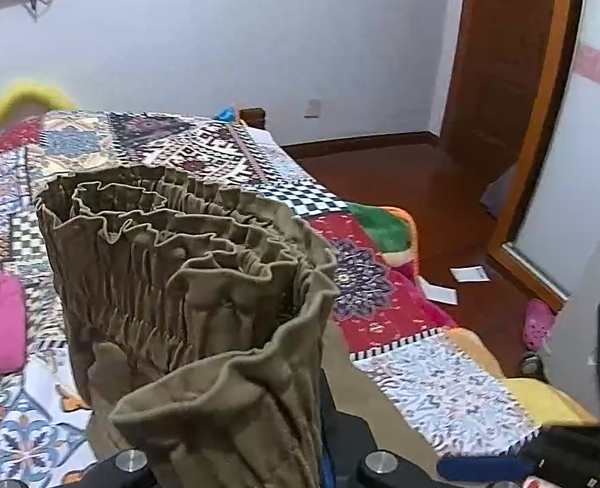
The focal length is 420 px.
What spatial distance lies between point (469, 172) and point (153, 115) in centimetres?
178.8

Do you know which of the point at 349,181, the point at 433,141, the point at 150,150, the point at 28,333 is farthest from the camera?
the point at 433,141

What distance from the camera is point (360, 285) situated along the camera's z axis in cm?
46.9

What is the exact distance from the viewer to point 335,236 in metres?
0.521

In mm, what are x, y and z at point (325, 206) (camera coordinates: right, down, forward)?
(34, -50, 565)

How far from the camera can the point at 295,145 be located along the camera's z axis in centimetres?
201.4

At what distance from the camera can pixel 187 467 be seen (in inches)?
2.69

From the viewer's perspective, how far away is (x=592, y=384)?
2.596 ft

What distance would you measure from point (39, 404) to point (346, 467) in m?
0.314

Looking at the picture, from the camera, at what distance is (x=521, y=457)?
180 millimetres

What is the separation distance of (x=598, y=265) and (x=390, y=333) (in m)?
0.718

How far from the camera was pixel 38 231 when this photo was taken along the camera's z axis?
21.44 inches

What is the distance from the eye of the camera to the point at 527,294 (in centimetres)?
130.9

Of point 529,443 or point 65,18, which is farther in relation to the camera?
point 65,18

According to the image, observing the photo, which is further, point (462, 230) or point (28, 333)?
point (462, 230)

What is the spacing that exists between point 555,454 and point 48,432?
34.9 cm

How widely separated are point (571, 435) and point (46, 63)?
65.29 inches

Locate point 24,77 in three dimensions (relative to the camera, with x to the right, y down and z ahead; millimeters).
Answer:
(-966, -627, 1190)

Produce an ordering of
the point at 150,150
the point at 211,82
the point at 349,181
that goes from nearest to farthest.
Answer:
the point at 150,150 → the point at 211,82 → the point at 349,181

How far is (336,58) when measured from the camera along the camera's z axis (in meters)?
1.849

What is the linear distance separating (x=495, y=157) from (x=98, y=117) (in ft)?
6.265

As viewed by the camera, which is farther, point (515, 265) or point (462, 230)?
point (462, 230)

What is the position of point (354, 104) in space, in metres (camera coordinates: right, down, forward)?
(0.287, -0.713, 2.055)
